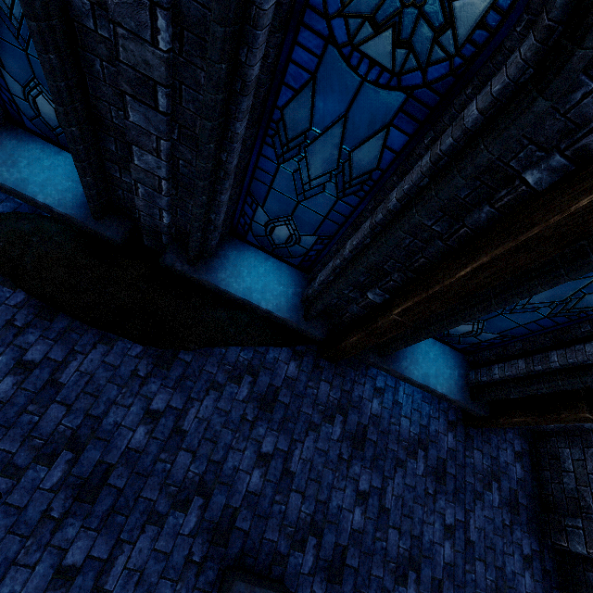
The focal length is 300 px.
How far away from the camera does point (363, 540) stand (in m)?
3.87

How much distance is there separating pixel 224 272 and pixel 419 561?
15.5 ft

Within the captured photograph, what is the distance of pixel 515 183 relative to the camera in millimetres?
2104

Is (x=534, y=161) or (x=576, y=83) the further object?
(x=534, y=161)

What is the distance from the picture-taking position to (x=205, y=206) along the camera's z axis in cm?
302

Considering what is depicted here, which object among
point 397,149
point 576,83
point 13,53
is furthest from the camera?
point 13,53

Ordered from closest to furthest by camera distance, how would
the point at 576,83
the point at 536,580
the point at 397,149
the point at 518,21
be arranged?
the point at 576,83
the point at 518,21
the point at 397,149
the point at 536,580

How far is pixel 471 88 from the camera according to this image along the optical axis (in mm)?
2021

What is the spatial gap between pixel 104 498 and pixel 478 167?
4523mm

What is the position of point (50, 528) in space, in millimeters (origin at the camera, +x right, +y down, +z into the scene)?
(-2415, 2278, 2910)

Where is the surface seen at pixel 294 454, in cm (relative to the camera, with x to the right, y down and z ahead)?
(-3, 213, 400)

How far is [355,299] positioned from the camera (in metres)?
3.91

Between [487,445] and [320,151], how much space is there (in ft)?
18.4

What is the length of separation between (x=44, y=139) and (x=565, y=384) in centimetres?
720

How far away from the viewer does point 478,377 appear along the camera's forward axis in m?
4.58

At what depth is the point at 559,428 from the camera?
5188mm

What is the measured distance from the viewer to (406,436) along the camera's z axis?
4711mm

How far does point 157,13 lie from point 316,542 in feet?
17.4

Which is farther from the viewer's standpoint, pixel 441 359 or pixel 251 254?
pixel 441 359

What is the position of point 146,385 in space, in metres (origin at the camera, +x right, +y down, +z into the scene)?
(-1.87, 1.12, 3.71)

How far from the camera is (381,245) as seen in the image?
2672 millimetres

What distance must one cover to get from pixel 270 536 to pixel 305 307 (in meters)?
2.84

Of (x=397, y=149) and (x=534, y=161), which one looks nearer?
(x=534, y=161)
